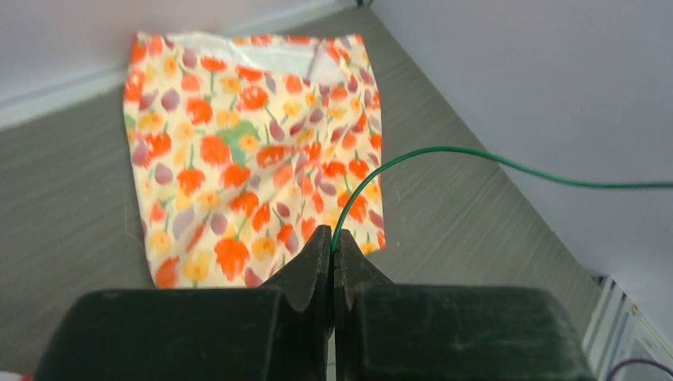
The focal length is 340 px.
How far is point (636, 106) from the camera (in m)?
0.489
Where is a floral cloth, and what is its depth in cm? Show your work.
Position in the image: (255, 139)
Edges: (131, 160), (379, 160)
Size in the image = 379 - 131 = 248 px
Real size ≈ 31.4 cm
Distance = focal length · real size / size in the image = 340 · 31.4 / 248 = 43.0 cm
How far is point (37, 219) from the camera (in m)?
0.335
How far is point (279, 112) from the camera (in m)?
0.471
